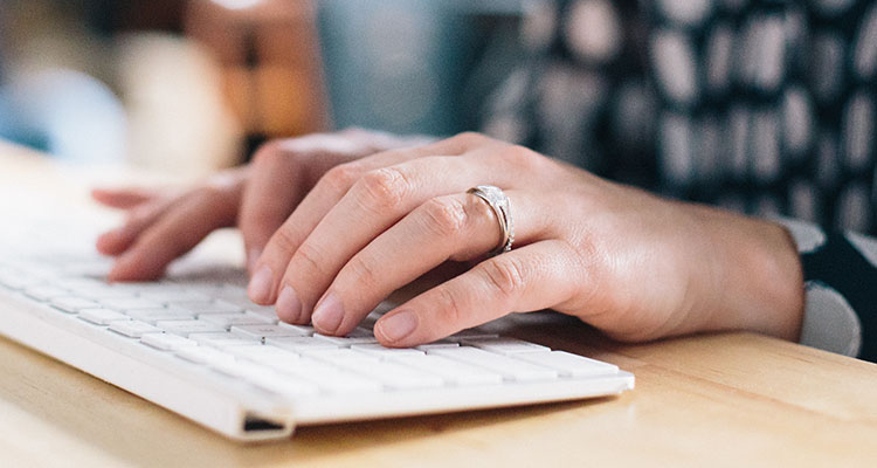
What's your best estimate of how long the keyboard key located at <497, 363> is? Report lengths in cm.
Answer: I make the keyboard key located at <497, 363> about 3.4 centimetres.
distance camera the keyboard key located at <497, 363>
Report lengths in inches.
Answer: It's 13.8 inches away.
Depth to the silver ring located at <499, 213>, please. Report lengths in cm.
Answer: It's roughly 39.6 centimetres from the lens.
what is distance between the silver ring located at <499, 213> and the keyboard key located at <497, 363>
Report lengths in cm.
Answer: Close to 6.0 centimetres.
